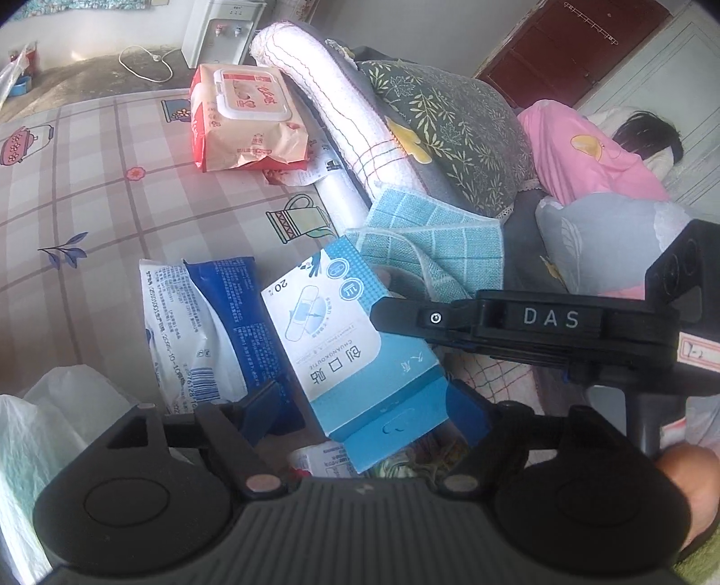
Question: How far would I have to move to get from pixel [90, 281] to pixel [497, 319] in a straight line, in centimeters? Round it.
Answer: 28 cm

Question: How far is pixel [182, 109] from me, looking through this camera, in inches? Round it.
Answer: 12 in

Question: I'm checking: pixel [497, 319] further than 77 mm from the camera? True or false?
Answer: true

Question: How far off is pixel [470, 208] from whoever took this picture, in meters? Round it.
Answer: 0.33 m

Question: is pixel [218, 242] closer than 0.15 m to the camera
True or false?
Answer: false

